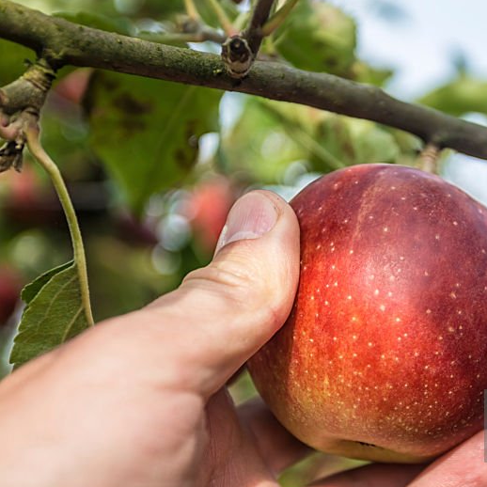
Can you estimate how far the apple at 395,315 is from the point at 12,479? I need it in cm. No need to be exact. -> 9 centimeters
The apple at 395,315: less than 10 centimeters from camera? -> no
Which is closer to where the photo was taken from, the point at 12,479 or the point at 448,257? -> the point at 12,479
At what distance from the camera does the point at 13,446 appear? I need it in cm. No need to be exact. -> 22 centimeters
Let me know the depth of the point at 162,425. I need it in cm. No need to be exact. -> 23 centimeters
